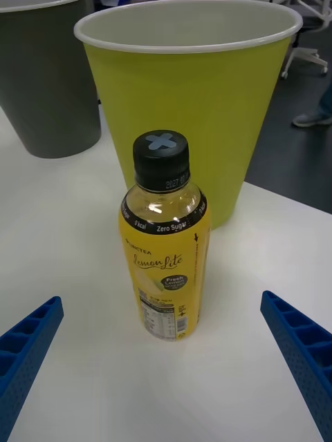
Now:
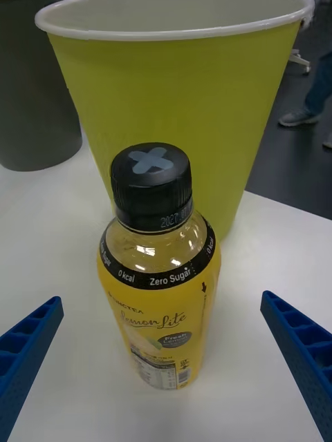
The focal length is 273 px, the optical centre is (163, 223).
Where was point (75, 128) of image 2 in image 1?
[96, 121]
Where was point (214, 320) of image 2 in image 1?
[210, 289]
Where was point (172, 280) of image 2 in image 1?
[173, 228]
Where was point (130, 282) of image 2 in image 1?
[143, 229]
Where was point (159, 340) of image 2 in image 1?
[162, 281]
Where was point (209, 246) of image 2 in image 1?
[201, 208]
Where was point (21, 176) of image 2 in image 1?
[46, 163]
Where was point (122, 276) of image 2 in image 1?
[137, 225]
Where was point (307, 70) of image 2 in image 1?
[325, 71]
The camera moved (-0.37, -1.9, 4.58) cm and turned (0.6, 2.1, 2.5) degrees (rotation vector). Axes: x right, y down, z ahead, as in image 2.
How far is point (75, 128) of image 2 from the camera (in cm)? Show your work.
In image 1: (96, 121)
Lens distortion: small
Corrected for the turn = (96, 121) rotated by (-0.6, -2.1, -2.5) degrees = (81, 126)
Disparity in x = 81 - 75 = 6 px, too small to triangulate
Estimated depth ≈ 47.8 cm
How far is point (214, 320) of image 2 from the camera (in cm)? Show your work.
In image 1: (210, 289)
Lens distortion: small
Corrected for the turn = (210, 289) rotated by (-0.6, -2.1, -2.5) degrees = (203, 290)
Disparity in y = 290 - 320 = -30 px
Pixels from centre = 290 - 223 = 67 px
Depth = (focal length * move down - pixels from centre * move ahead) / disparity = (273 * (-1.9) - 67 * 4.58) / (-30) = (-518.7 - 306.86) / (-30) = -825.56 / (-30) = 27.5 cm
